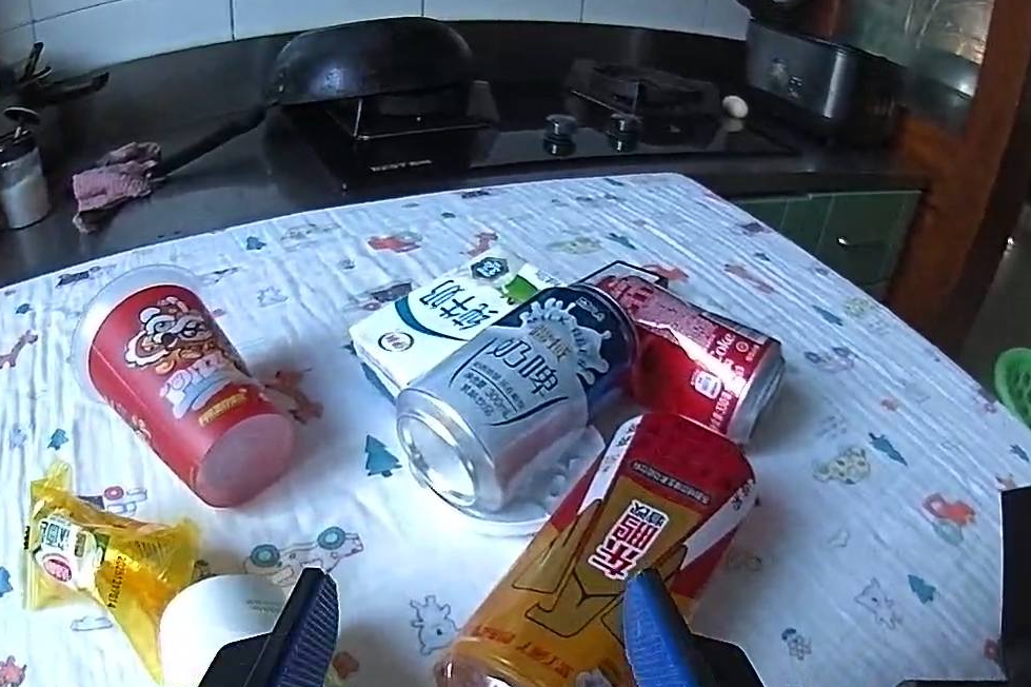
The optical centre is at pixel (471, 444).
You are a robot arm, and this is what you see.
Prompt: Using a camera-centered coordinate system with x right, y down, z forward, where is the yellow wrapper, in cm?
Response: (-15.1, 4.9, 20.9)

